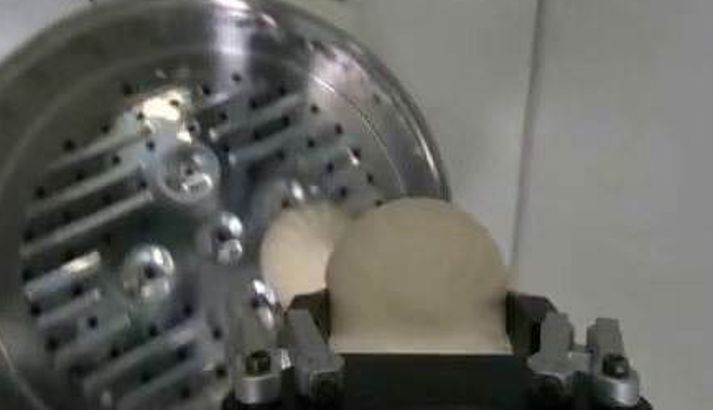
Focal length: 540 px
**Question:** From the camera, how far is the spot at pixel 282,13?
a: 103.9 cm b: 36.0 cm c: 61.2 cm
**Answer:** b

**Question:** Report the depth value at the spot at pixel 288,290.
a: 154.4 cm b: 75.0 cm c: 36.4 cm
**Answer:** c

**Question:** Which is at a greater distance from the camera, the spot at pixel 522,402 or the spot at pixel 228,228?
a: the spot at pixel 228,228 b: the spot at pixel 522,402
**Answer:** a

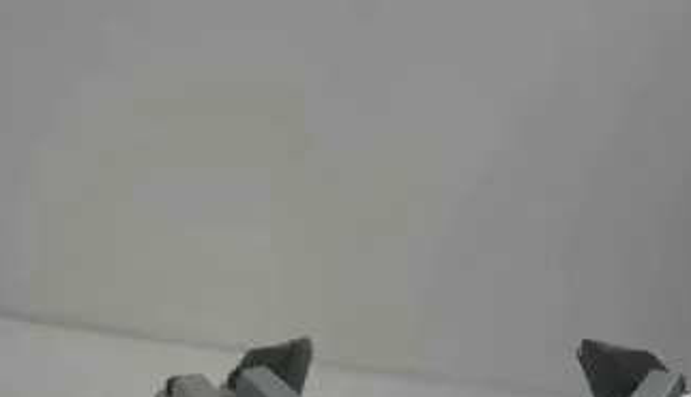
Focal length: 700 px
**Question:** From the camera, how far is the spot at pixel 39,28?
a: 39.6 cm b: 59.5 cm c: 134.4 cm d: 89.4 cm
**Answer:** b

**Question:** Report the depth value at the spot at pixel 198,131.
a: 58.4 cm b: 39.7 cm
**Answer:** a

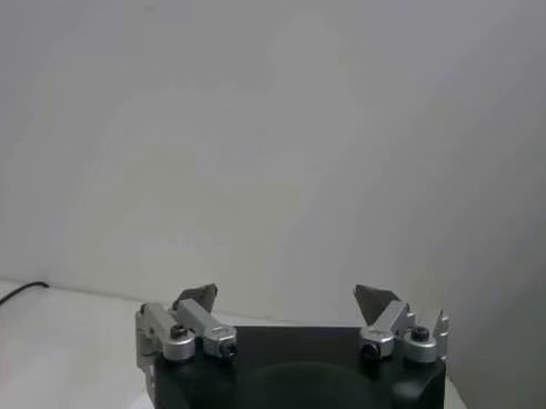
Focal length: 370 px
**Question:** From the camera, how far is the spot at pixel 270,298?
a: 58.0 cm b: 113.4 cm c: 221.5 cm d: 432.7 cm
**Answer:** a

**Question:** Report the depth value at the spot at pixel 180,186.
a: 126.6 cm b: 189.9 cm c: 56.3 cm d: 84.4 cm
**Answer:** c

